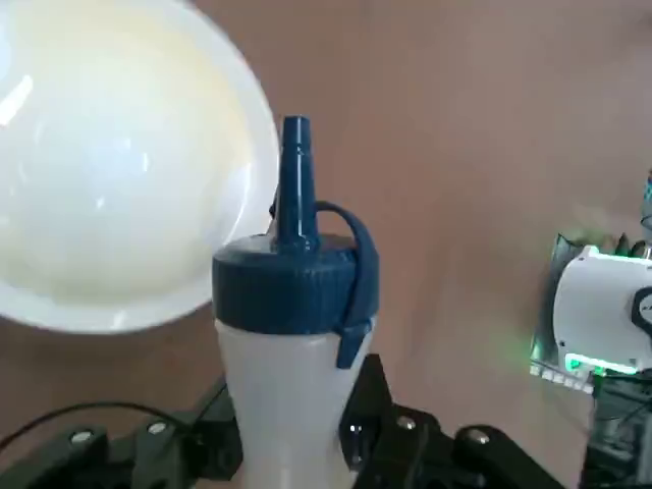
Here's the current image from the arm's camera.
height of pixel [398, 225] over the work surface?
0.0 cm

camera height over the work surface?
25.2 cm

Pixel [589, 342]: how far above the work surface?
5.3 cm

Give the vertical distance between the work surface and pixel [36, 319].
2.2 cm

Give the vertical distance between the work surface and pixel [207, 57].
1.7 cm

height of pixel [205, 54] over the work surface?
1.7 cm

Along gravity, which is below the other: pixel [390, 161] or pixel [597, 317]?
Pixel [390, 161]

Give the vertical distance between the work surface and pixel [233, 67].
2.1 cm

